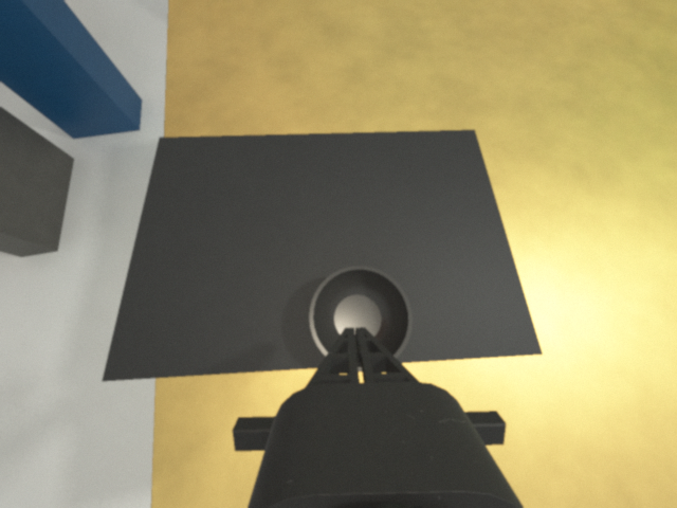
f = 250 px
**Question:** Check: the bowl near x=361, y=308 nearer than 21 in to camera?
**Answer:** Yes

**Question:** I want to know how far the point at x=657, y=248 is from the bowl near x=361, y=308. In inches, please. Round it. Reply in plain English.
**Answer:** Straight line: 12 in.

**Question:** Which one's further back, the point at x=494, y=328 or the point at x=101, y=262? Reply in plain English.
**Answer:** The point at x=101, y=262 is more distant.

